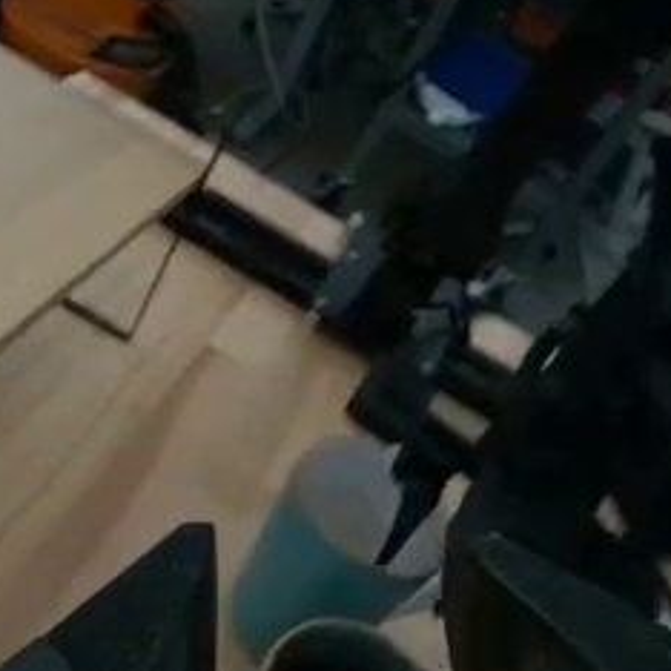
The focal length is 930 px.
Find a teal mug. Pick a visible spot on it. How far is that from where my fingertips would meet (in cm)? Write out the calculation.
Where the fingertips would meet: at (347, 575), depth ≈ 11.0 cm
Teal mug: at (316, 577), depth ≈ 48.2 cm
Forward = object depth - fingertip depth = 48.2 - 11.0 = 37.2 cm
Right of the fingertips ≈ 1.9 cm
Down from the fingertips ≈ 6.6 cm
Straight-line distance = √(forward² + right² + down²) = √(37.2² + 1.9² + 6.6²) = 37.8 cm
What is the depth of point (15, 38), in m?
2.564
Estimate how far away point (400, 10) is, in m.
3.054
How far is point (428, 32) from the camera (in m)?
2.612
